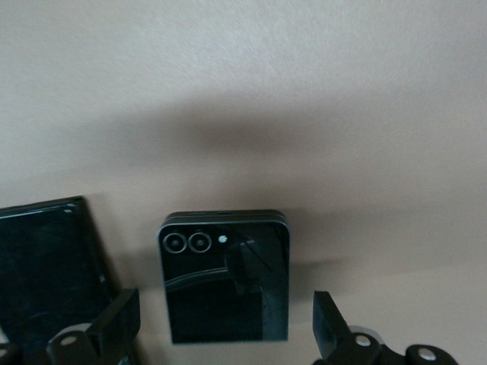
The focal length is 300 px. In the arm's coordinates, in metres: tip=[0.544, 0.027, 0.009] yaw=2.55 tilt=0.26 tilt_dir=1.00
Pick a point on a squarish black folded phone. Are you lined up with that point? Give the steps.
Squarish black folded phone: pixel (224, 276)
Spot straight below the gripper: (227, 294)
Error right in the picture ≈ -0.001 m
Error up in the picture ≈ 0.011 m
Picture right, in the arm's axes = (cos(yaw), sin(yaw)) = (cos(2.55), sin(2.55)) = (-0.830, 0.558)
Picture up, in the arm's axes = (-sin(yaw), cos(yaw)) = (-0.558, -0.830)
Move = error right × picture right + error up × picture up = -0.001 × (-0.830, 0.558) + 0.011 × (-0.558, -0.830) = (-0.005, -0.010) m
Goal = tip + move = (0.544, 0.027) + (-0.005, -0.010) = (0.539, 0.017) m
Distance to move = √((-0.005)² + (-0.010)²) = 0.011 m
Lined up (within 0.02 m)? 0.011 < 0.02, so yes
